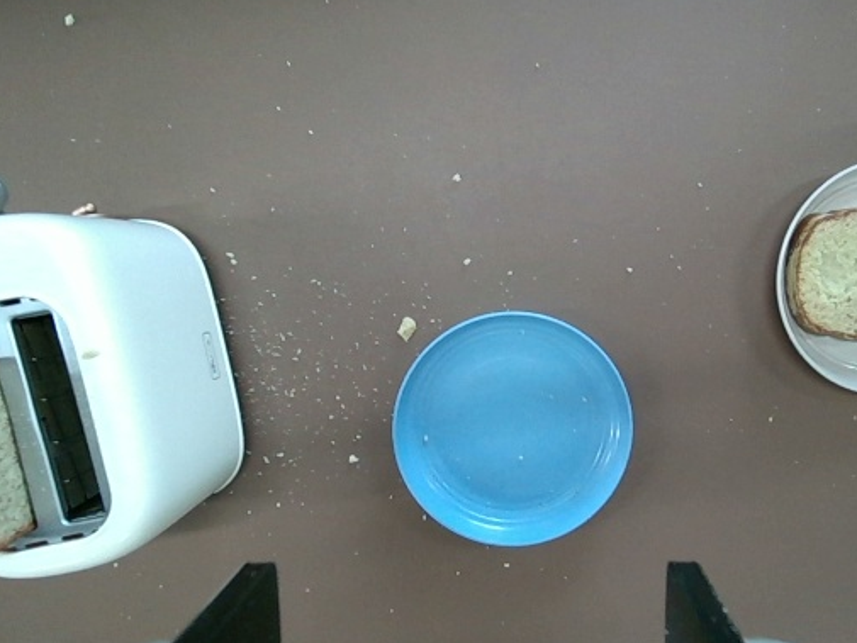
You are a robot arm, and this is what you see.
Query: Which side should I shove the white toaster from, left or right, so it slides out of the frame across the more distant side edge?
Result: left
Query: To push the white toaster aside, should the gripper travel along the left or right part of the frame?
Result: left
